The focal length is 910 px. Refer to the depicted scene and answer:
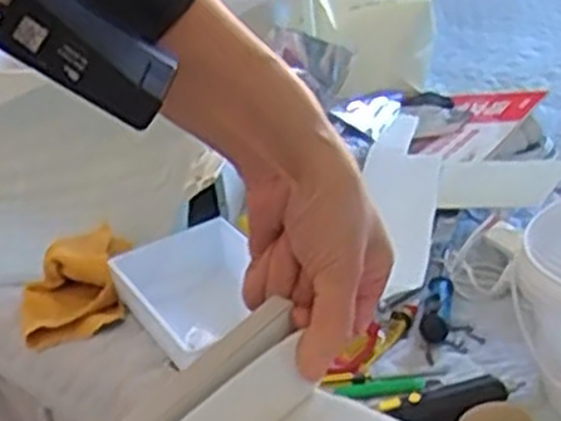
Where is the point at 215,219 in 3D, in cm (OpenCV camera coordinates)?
(-7.7, 1.0, 109.3)

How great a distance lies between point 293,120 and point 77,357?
0.648m

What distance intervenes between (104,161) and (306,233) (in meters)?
0.920

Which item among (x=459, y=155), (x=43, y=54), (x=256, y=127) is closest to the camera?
(x=43, y=54)

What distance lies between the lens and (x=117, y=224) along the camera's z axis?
1.226 meters

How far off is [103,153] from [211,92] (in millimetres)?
923

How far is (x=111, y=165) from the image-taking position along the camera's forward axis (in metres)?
1.298

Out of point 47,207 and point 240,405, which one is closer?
point 240,405

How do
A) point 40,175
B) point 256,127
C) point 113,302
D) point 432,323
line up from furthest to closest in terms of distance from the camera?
point 40,175 > point 113,302 > point 432,323 > point 256,127

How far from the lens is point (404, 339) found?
941 mm

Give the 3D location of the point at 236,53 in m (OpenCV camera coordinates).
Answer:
(-0.020, -0.071, 0.414)

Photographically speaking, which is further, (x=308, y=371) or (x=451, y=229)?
(x=451, y=229)

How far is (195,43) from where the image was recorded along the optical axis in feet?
1.373

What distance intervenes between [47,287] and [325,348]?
703mm

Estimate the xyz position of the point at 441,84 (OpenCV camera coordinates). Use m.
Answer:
(0.267, -0.209, 1.501)

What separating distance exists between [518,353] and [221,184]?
0.408m

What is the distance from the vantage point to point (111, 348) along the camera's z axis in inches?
38.88

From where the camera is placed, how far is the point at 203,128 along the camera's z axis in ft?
1.419

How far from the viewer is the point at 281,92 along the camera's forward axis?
41.5 centimetres

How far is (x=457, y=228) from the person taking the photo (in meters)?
1.094

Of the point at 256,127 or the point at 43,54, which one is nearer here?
the point at 43,54

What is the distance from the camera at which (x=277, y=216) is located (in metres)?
0.437

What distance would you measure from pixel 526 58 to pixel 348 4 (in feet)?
1.084
